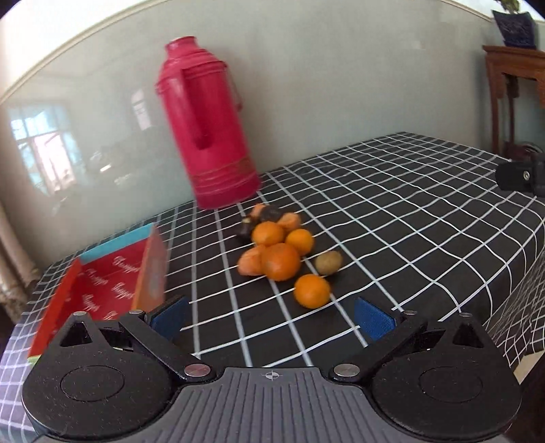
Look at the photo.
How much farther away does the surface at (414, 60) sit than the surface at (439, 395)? About 21.0 inches
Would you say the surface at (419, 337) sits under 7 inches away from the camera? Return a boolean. True
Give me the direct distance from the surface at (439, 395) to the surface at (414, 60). About 35.6 inches
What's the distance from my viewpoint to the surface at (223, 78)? About 15.8 inches
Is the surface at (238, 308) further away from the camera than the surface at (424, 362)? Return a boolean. True
